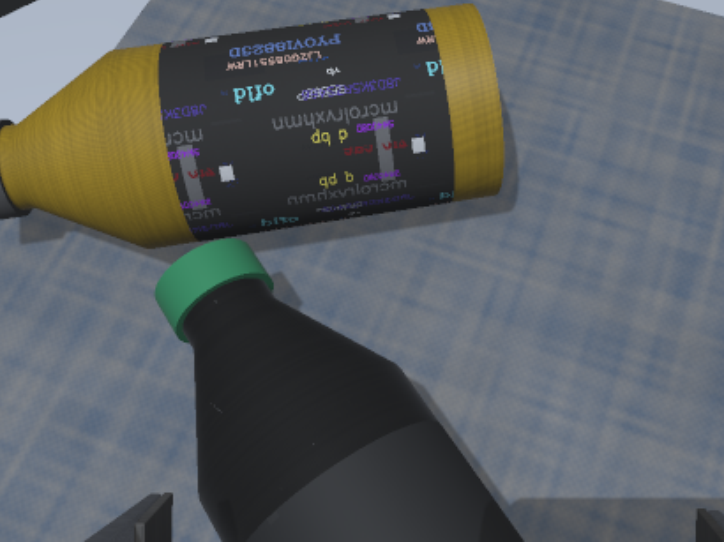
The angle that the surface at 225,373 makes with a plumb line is 55°.
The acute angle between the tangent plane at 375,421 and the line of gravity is 63°.
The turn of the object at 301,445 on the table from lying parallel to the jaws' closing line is 53°.
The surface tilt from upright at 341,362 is 50°.
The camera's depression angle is 63°.
